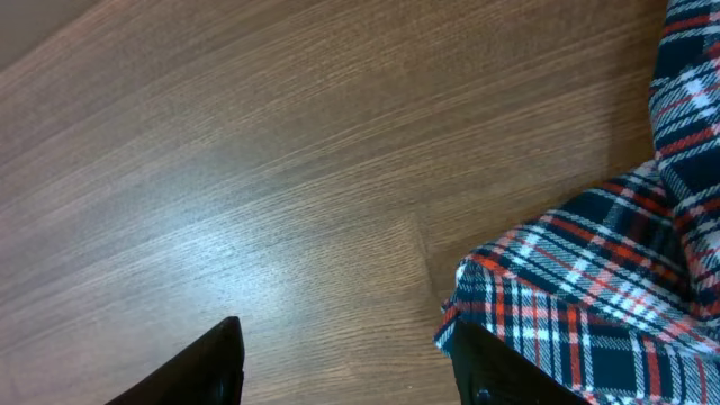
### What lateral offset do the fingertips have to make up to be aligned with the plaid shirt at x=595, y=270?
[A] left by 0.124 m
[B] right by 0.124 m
B

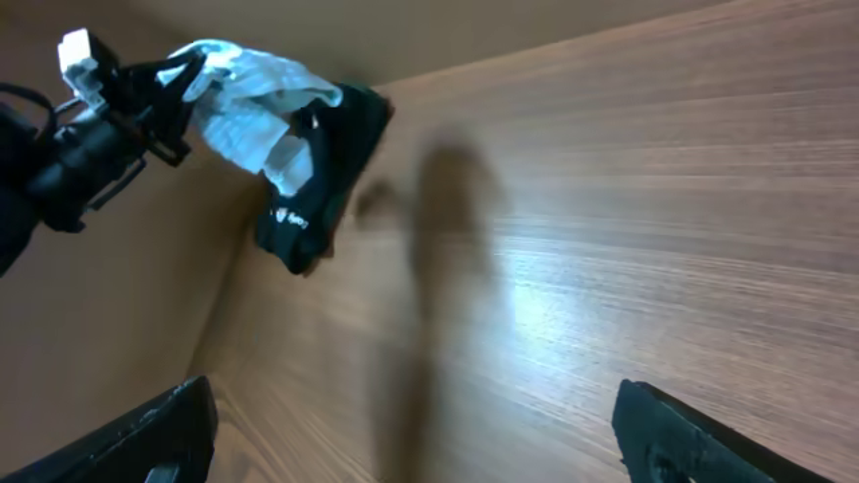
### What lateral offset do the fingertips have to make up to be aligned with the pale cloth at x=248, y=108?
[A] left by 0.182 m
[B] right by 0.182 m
A

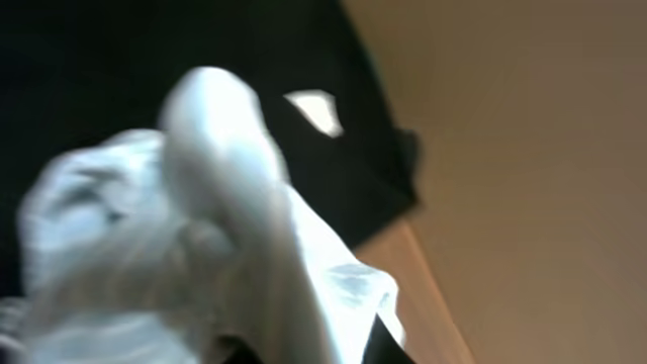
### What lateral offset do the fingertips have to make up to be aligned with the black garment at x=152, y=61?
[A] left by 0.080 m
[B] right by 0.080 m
A

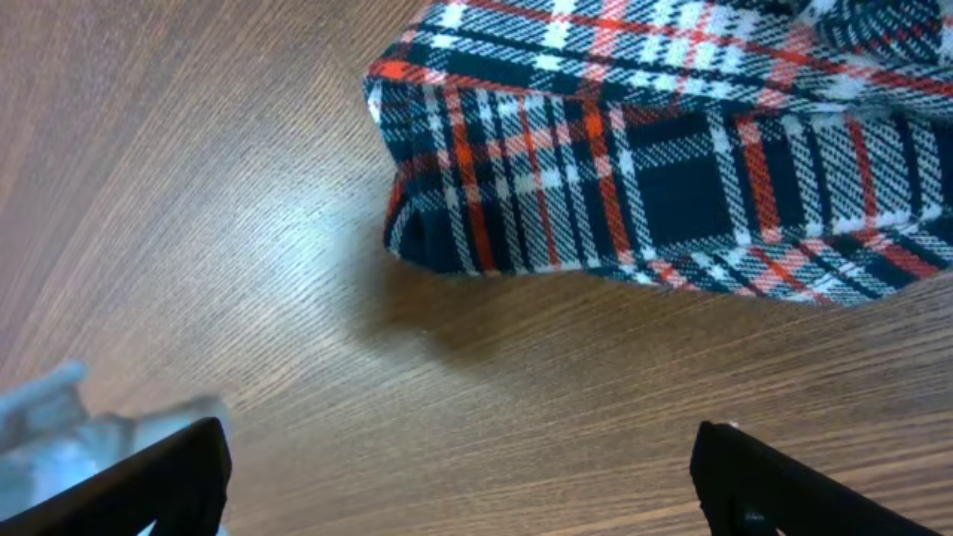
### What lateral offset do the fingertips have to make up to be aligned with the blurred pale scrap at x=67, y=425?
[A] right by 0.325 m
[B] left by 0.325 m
B

